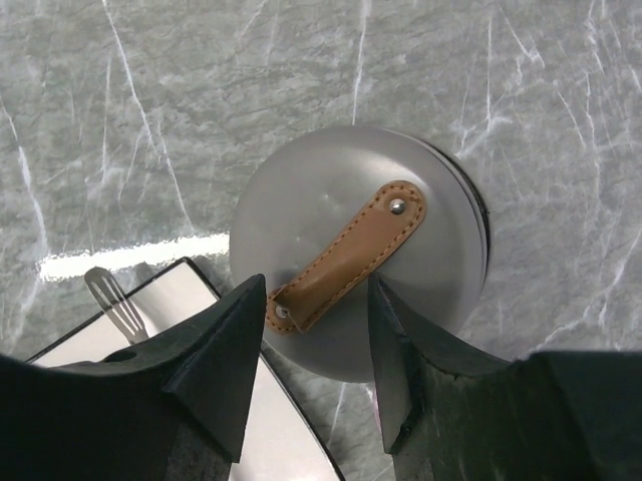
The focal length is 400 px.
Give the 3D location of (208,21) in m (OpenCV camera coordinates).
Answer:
(-0.099, -0.179, 0.322)

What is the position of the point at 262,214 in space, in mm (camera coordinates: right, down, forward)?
(-28, -10, 166)

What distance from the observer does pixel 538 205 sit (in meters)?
0.34

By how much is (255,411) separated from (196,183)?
18.6 centimetres

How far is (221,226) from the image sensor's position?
32.0 centimetres

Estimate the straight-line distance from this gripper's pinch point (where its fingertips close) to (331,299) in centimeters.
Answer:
0.8

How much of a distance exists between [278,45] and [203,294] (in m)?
0.21

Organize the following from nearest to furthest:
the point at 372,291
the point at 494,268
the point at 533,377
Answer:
the point at 533,377 → the point at 372,291 → the point at 494,268

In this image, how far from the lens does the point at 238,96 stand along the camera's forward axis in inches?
12.72

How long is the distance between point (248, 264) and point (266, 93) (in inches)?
8.03

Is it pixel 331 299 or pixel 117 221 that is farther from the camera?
pixel 117 221

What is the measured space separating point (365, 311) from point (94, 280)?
24.8cm

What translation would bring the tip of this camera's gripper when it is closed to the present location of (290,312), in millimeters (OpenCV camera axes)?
(-10, 11, 6)

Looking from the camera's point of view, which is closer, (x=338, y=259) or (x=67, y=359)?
(x=338, y=259)

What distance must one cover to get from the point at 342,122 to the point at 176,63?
0.473 ft

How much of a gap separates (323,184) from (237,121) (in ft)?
0.64

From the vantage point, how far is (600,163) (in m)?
0.35

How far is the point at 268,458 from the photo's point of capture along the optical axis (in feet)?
1.00

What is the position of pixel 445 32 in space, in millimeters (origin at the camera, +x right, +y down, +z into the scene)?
(102, -179, 340)

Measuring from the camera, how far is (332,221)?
0.512ft

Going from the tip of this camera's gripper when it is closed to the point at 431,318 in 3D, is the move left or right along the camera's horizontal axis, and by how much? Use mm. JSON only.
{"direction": "right", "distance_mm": 46}

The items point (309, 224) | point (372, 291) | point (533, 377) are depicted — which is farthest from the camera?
point (309, 224)

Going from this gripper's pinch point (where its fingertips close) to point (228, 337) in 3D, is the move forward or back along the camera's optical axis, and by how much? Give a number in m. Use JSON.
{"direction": "back", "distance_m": 0.050}

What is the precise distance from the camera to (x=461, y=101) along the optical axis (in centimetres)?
34.0

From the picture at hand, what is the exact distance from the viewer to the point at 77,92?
1.024ft

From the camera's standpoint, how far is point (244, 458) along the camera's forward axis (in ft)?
1.00

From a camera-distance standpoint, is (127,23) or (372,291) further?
(127,23)
